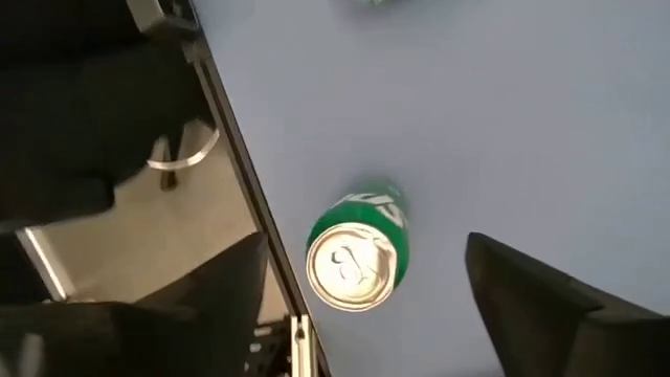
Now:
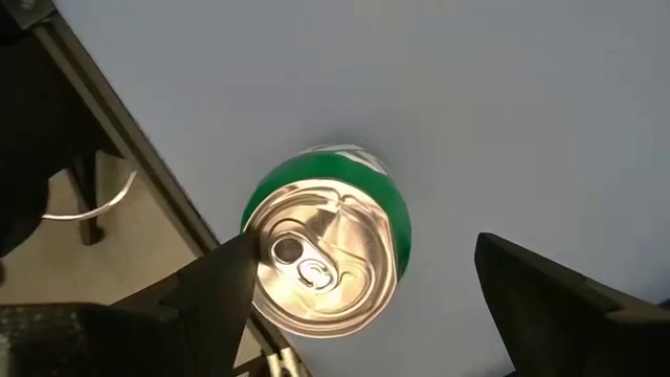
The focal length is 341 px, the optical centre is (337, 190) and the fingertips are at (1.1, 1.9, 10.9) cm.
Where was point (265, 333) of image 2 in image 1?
[293, 300]
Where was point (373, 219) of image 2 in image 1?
[388, 254]
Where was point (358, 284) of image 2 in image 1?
[370, 285]
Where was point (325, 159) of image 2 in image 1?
[367, 211]
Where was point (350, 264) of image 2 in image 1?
[369, 274]
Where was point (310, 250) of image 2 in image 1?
[350, 261]
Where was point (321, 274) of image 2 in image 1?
[352, 275]
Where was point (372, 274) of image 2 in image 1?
[379, 282]
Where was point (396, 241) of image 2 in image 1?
[398, 267]
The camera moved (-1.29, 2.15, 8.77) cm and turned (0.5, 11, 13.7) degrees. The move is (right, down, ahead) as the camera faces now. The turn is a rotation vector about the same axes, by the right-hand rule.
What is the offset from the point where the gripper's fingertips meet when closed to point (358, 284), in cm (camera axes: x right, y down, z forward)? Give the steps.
In image 1: (370, 285)
Lens distortion: small
Corrected for the turn = (370, 285) rotated by (-0.5, -11, -13.7) degrees = (327, 285)
Parallax in x = 327 - 358 = -31 px
Pixels from centre = 327 - 337 = -10 px
Depth = (focal length × move right - pixels from centre × move ahead) / parallax = (341 × (-1.29) - (-10) × 8.77) / (-31) = (-439.89 - (-87.7)) / (-31) = -352.19 / (-31) = 11.4 cm
Right of the camera = (x - centre x) × depth / focal length = (358 - 337) × 11.4 / 341 = 0.7 cm
Down from the camera = (y - centre y) × depth / focal length = (284 - 190) × 11.4 / 341 = 3.1 cm
Offset = (right, down, depth) - fingertips = (0.7, 3.1, 11.4) - (1.1, 1.9, 10.9) = (-0.4, 1.2, 0.5) cm
Between the fingers? maybe
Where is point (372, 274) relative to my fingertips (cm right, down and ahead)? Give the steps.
In image 1: (379, 282)
Lens distortion: small
Corrected for the turn = (379, 282) rotated by (-0.5, -11, -13.7) degrees = (335, 279)
Parallax in x = 335 - 372 = -37 px
Pixels from centre = 335 - 337 = -2 px
Depth = (focal length × move right - pixels from centre × move ahead) / parallax = (341 × (-1.29) - (-2) × 8.77) / (-37) = (-439.89 - (-17.54)) / (-37) = -422.35 / (-37) = 11.4 cm
Right of the camera = (x - centre x) × depth / focal length = (372 - 337) × 11.4 / 341 = 1.2 cm
Down from the camera = (y - centre y) × depth / focal length = (274 - 190) × 11.4 / 341 = 2.8 cm
Offset = (right, down, depth) - fingertips = (1.2, 2.8, 11.4) - (1.1, 1.9, 10.9) = (0.1, 0.9, 0.5) cm
Between the fingers? maybe
